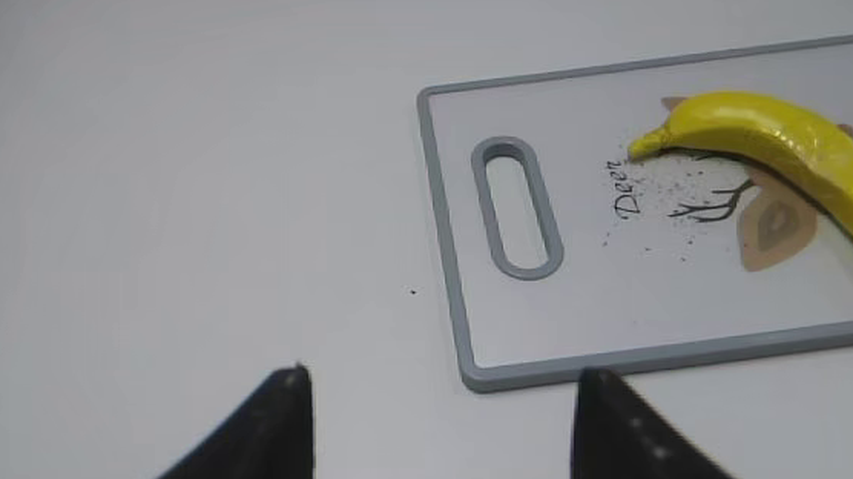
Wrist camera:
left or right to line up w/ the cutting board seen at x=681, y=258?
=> right
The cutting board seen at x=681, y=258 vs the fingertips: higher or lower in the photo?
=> higher
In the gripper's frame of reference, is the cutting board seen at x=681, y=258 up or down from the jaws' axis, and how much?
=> 8.7cm down
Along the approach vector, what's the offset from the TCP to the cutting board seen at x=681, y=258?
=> 27.6cm
